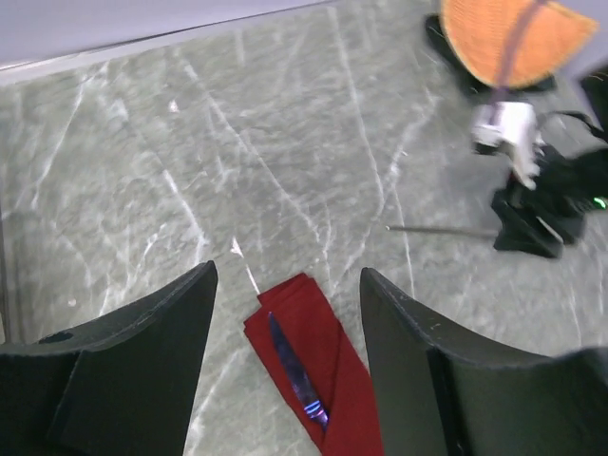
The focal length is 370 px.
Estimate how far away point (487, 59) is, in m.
0.543
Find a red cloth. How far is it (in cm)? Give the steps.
Pixel: (338, 375)
Endpoints: (283, 397), (356, 354)
Apparent span = √((356 − 283)² + (397 − 354)²) = 85 px
True span ≈ 9.0 cm
Distance = focal length × true span / apparent span = 370 × 9.0 / 85 = 39.2 cm
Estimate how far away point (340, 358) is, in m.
0.394
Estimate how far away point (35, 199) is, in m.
0.400
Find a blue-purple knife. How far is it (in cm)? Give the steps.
Pixel: (305, 391)
Endpoints: (269, 323), (325, 430)
Apparent span = √((325 − 269)² + (430 − 323)²) = 121 px
True span ≈ 12.1 cm
Distance = focal length × true span / apparent span = 370 × 12.1 / 121 = 37.0 cm
